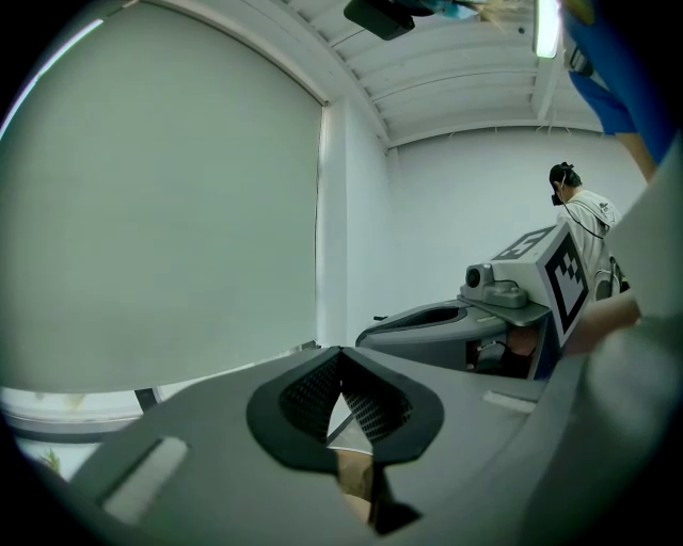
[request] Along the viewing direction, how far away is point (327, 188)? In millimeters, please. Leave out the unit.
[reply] 1124
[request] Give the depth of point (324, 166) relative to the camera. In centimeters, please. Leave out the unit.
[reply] 114.5
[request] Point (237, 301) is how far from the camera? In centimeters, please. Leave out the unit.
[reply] 65.7
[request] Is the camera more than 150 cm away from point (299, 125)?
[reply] no
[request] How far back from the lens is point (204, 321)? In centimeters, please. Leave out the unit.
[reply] 52.7
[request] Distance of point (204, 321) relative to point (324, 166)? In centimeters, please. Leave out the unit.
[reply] 127.3
